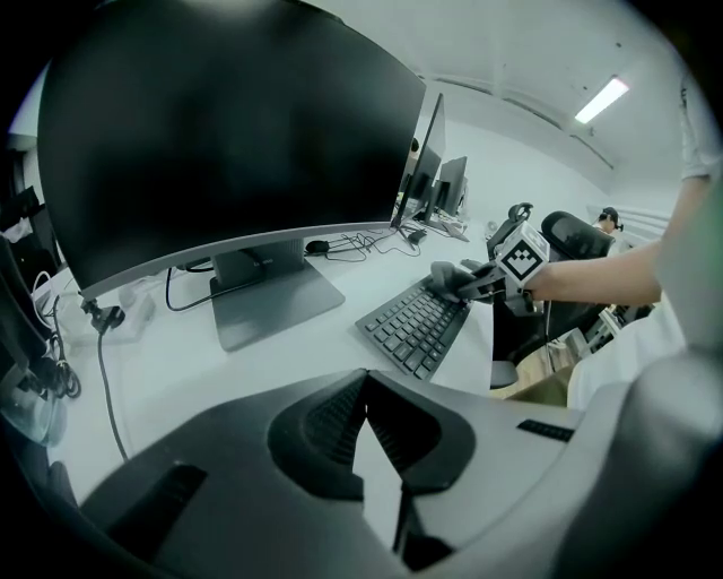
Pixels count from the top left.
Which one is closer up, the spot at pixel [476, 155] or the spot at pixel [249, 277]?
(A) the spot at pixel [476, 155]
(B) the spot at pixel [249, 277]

(B)

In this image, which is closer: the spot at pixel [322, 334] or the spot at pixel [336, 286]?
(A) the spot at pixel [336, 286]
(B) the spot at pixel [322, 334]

(B)

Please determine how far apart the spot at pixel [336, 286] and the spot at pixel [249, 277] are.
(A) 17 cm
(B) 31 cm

(A)

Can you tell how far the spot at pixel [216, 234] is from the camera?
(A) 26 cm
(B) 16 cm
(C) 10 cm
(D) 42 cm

(B)

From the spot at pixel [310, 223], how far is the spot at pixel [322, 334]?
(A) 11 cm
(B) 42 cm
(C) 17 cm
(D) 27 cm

(C)

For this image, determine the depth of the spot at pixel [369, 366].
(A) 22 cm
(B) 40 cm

(A)

